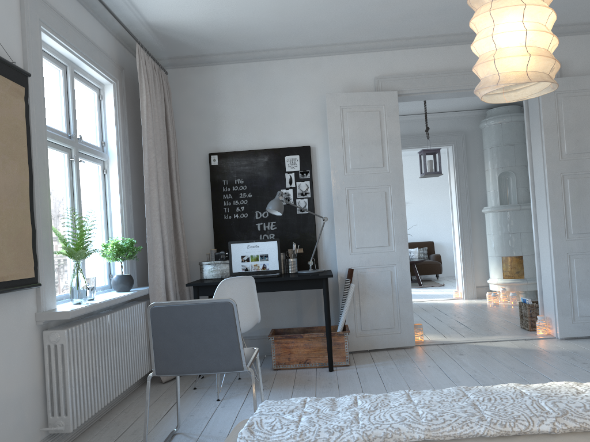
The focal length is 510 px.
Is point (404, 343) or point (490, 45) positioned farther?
point (404, 343)

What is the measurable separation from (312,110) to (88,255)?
2550mm

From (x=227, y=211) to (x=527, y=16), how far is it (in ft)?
10.5

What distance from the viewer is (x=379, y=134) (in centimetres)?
464

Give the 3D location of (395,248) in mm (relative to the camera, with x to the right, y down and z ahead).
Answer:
(910, 163, 4624)

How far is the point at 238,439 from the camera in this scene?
3.96ft

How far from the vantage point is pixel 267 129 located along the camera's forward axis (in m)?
4.79

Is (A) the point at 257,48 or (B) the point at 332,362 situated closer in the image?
(B) the point at 332,362

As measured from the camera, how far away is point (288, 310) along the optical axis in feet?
15.6

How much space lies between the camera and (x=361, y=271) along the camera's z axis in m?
4.59

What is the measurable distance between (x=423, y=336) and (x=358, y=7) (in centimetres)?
312

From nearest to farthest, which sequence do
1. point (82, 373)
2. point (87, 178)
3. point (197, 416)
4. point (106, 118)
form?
point (82, 373) → point (197, 416) → point (87, 178) → point (106, 118)

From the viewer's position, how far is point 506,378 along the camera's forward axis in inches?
138

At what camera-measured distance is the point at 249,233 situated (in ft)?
15.5

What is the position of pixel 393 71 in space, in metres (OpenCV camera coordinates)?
(0.92, -1.48, 4.75)

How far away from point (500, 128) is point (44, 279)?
20.8ft

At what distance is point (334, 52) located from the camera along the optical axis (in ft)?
15.5

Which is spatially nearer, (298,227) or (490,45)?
(490,45)

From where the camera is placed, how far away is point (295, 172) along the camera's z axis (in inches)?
186

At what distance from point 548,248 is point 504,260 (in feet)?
8.29

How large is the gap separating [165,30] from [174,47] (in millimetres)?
369

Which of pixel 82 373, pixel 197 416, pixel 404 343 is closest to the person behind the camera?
pixel 82 373

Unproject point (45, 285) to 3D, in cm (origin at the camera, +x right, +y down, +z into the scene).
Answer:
(-135, 30, 276)
